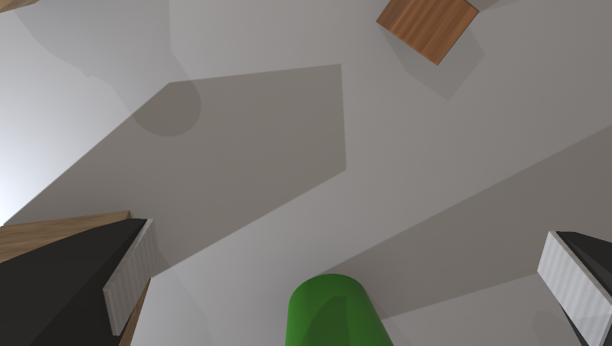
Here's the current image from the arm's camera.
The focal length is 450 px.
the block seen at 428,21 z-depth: 212 mm
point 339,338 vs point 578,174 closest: Point 339,338
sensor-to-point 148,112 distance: 249 mm
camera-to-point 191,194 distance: 275 mm
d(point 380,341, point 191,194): 140 mm
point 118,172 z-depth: 264 mm
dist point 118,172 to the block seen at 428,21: 187 mm
